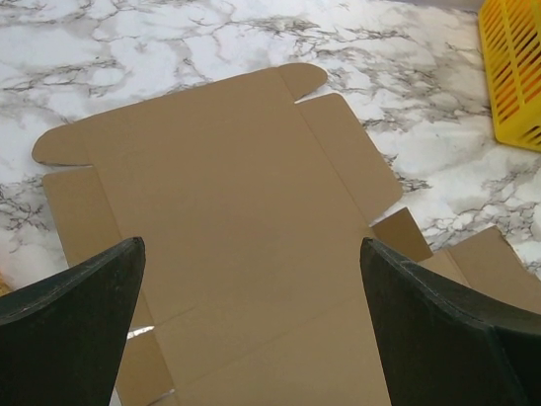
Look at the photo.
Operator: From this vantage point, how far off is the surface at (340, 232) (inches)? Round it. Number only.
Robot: 17
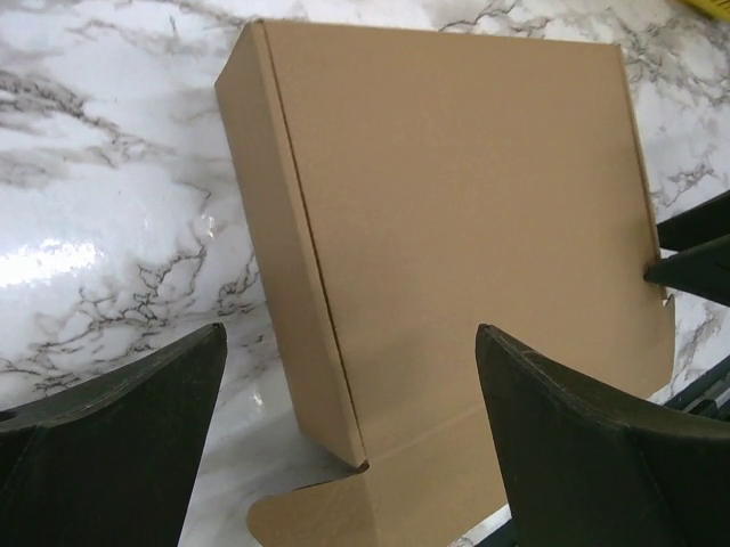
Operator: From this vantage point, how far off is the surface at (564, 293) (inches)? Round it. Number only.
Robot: 10
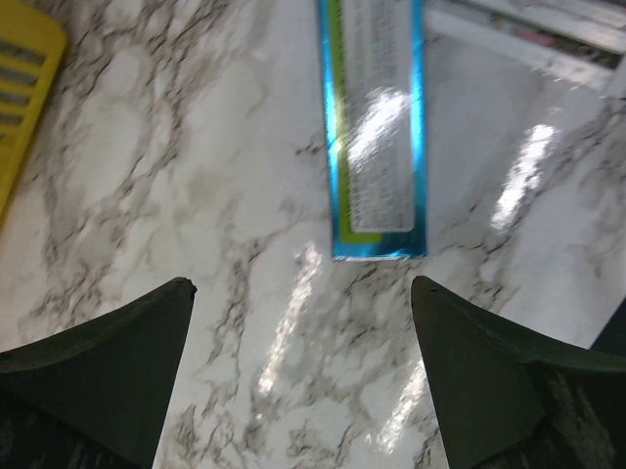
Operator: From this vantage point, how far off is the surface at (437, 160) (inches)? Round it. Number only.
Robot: 9
